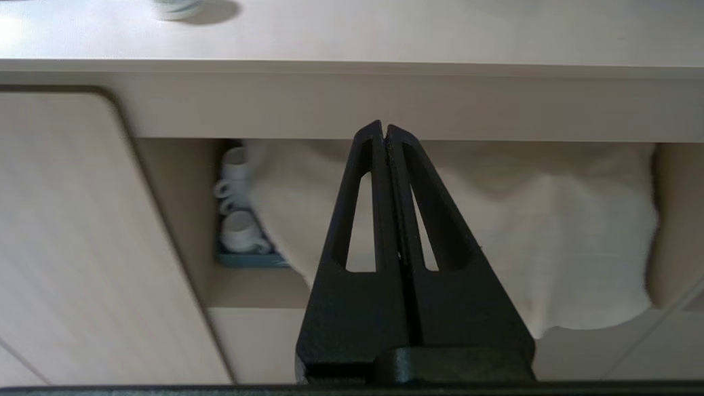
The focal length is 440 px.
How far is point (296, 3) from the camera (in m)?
0.53
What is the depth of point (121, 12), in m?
0.51
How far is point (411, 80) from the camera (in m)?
0.44
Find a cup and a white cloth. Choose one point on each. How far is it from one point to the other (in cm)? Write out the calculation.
Cup: at (241, 237), depth: about 78.7 cm
White cloth: at (552, 198), depth: about 70.4 cm
Difference in the image plane: about 52.4 cm
Depth difference = 78.7 - 70.4 = 8.3 cm
Distance = sqrt(difference in the image plane^2 + depth difference^2) = sqrt(52.4^2 + 8.3^2) = 53.1 cm
